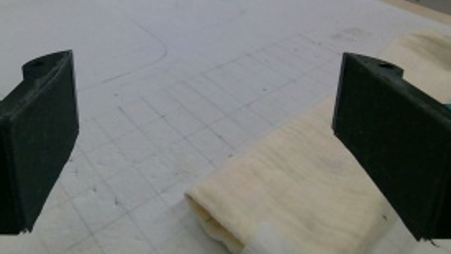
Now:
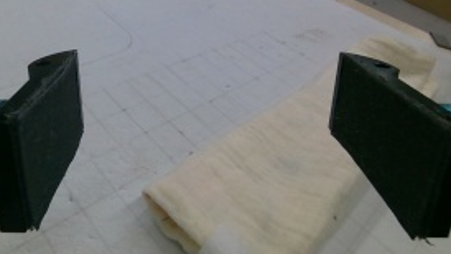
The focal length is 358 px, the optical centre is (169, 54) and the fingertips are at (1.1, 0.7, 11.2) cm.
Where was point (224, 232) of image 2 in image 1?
[268, 231]
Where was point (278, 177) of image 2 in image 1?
[321, 176]
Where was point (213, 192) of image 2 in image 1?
[254, 192]
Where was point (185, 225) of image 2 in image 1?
[228, 225]
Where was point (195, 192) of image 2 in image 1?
[236, 192]
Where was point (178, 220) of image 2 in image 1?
[221, 220]
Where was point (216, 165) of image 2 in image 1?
[256, 166]
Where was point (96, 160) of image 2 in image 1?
[138, 166]
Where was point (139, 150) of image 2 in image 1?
[179, 155]
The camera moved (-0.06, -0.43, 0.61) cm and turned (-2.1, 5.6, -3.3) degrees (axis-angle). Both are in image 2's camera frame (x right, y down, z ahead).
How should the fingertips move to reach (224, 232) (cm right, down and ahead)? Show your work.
In image 1: (268, 231)
Lens distortion: small
Without the rotation = (268, 231) rotated by (2.1, -5.6, 3.3) degrees = (220, 216)
Parallax in y = 216 - 232 = -16 px
Pixels from centre = 216 - 54 = 162 px
Depth = (focal length * move down - pixels from centre * move ahead) / parallax = (358 * (-0.43) - 162 * 0.61) / (-16) = (-153.94 - 98.82) / (-16) = -252.76 / (-16) = 15.8 cm
Right of the camera = (x - centre x) * depth / focal length = (224 - 169) * 15.8 / 358 = 2.4 cm
Down from the camera = (y - centre y) * depth / focal length = (232 - 54) * 15.8 / 358 = 7.9 cm
Offset = (right, down, depth) - fingertips = (2.4, 7.9, 15.8) - (1.1, 0.7, 11.2) = (1.3, 7.2, 4.6) cm
Would closing now pinch that exact spot? no
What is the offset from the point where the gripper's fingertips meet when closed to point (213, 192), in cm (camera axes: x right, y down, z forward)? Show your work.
In image 1: (254, 192)
Lens distortion: small, but the shift is too small to rely on once the turn is undone
Depth by eye: about 18.1 cm
Right of the camera = (x - centre x) * depth / focal length = (213 - 169) * 18.1 / 358 = 2.2 cm
Down from the camera = (y - centre y) * depth / focal length = (192 - 54) * 18.1 / 358 = 7.0 cm
Offset = (right, down, depth) - fingertips = (2.2, 7.0, 18.1) - (1.1, 0.7, 11.2) = (1.1, 6.3, 6.9) cm
Would closing now pinch that exact spot? no
